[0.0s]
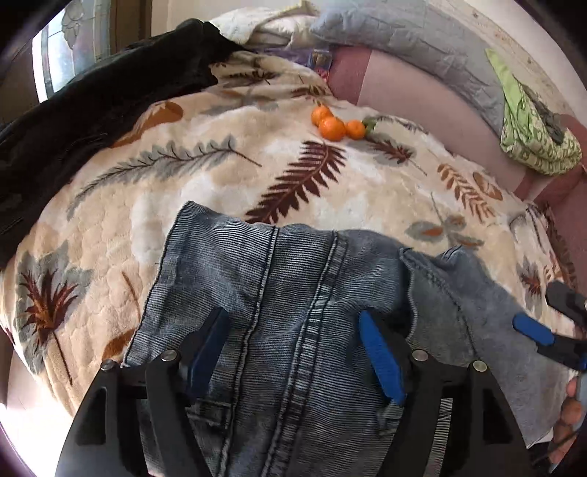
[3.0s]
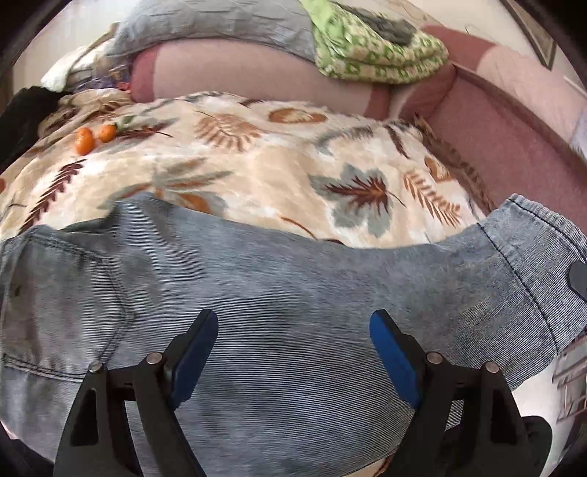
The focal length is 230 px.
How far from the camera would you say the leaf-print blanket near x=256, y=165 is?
26.5 centimetres.

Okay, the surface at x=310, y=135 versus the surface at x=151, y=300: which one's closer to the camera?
The surface at x=151, y=300.

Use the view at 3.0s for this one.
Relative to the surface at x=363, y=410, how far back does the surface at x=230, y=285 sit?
4.3 centimetres.

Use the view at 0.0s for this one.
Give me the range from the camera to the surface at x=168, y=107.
24.3 centimetres.

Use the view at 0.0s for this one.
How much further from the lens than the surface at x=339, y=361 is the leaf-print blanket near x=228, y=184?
10.0 centimetres.

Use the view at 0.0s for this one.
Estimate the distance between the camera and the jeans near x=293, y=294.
11.8 centimetres.

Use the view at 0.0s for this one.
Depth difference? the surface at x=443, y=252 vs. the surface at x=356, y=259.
7.0 centimetres.

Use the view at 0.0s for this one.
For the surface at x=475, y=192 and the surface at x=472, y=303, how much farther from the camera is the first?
14.8 centimetres.

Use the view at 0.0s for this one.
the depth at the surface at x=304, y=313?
11.3 centimetres.

